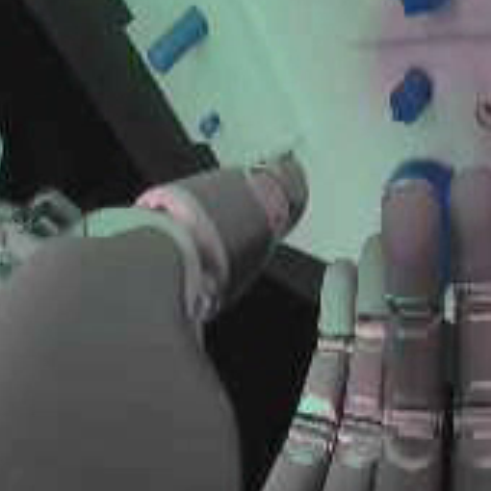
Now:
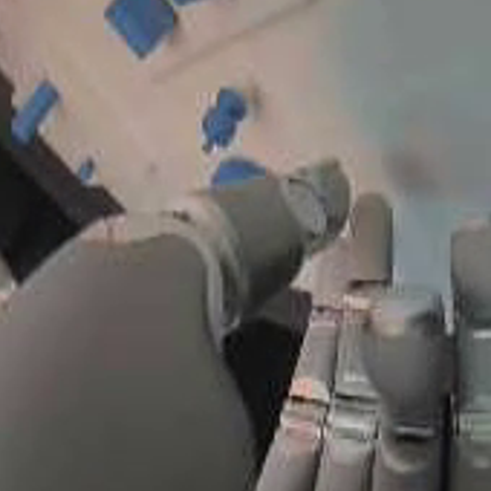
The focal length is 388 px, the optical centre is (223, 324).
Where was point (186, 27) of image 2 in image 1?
[465, 3]
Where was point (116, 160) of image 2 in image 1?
[254, 122]
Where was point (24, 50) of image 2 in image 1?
out of view
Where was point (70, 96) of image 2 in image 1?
[219, 37]
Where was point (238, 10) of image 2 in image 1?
out of view
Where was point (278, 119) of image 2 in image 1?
out of view
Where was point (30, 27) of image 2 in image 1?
out of view
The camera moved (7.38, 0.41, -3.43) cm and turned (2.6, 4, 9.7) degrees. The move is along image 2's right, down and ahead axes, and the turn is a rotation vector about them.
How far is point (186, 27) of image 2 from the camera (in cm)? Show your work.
Match in image 1: (465, 3)
Lens distortion: too large to triangulate
Depth ≈ 14.1 cm
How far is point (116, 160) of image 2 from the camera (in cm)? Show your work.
Match in image 1: (254, 122)
Lens distortion: too large to triangulate
Depth ≈ 31.6 cm
